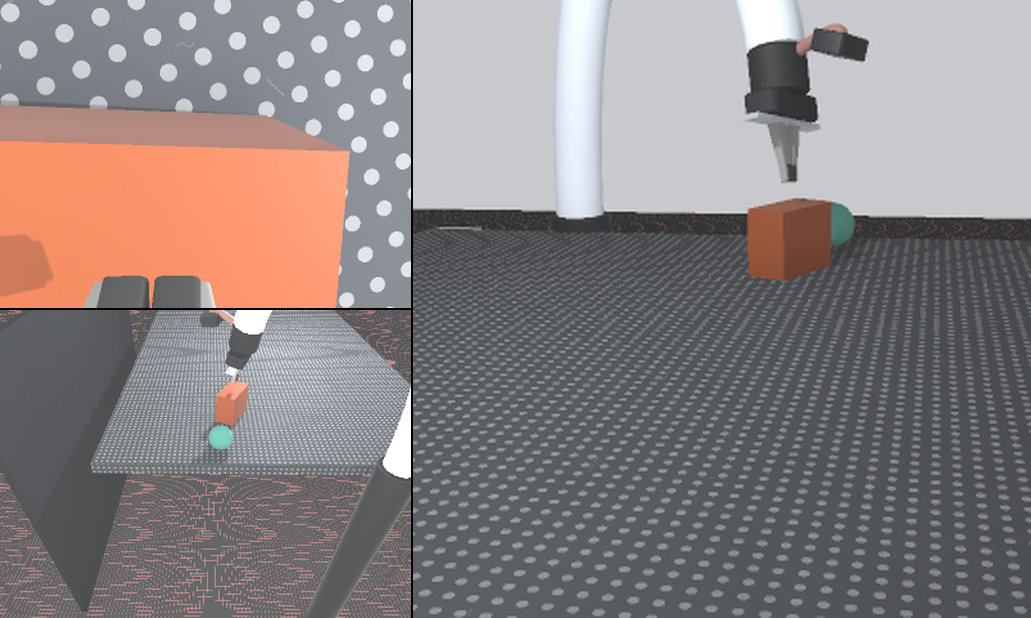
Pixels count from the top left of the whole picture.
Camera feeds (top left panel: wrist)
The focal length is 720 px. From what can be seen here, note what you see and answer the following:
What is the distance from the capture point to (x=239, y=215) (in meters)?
0.168

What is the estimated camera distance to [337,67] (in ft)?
0.806

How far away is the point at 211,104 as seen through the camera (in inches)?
9.45

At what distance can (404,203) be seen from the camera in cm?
25.8

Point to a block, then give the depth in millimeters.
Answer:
[129, 213], 163 millimeters

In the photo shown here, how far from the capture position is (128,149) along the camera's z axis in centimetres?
16.1
